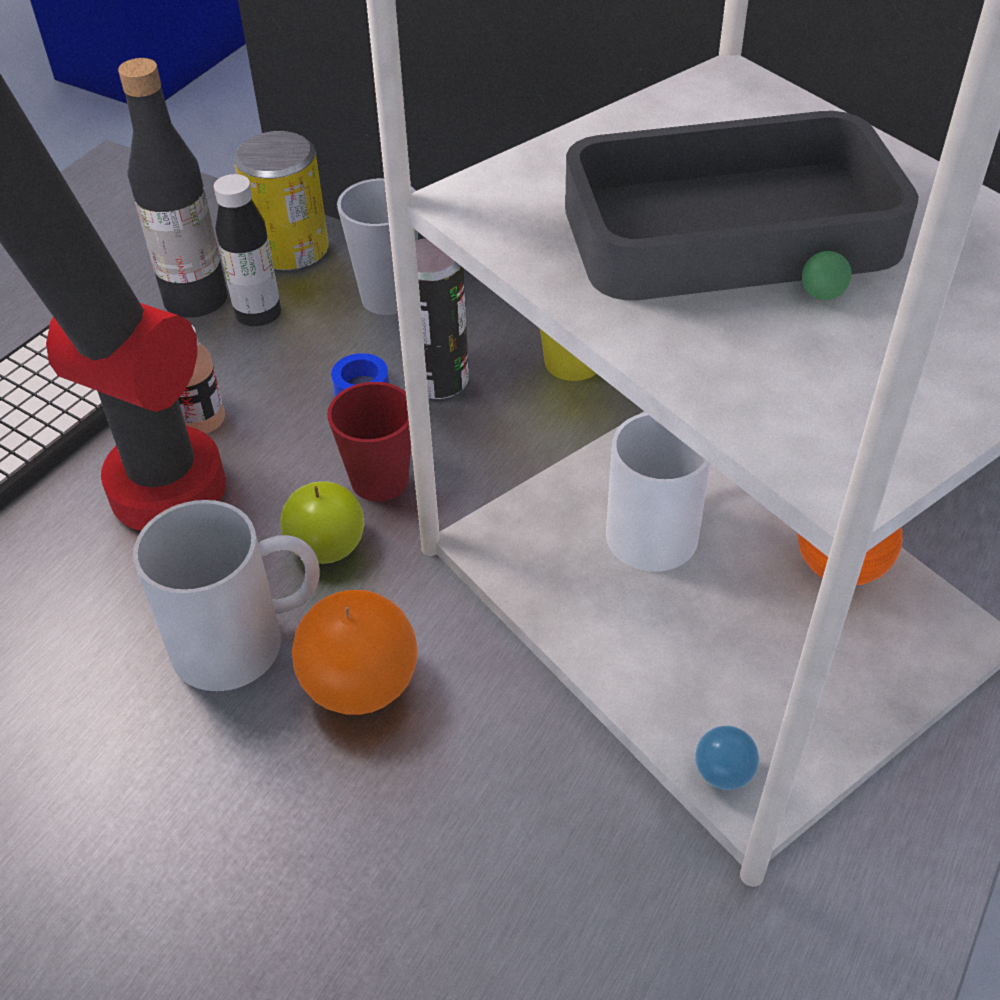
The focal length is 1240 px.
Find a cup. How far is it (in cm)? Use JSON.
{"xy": [373, 419], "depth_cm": 98.2}
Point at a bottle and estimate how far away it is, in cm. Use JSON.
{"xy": [245, 253], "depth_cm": 106.9}
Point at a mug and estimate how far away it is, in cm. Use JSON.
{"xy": [224, 613], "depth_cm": 80.6}
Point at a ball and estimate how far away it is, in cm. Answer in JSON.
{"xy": [727, 757], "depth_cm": 76.5}
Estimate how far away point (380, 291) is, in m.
1.113
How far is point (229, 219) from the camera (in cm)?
105.0
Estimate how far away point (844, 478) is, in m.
0.561
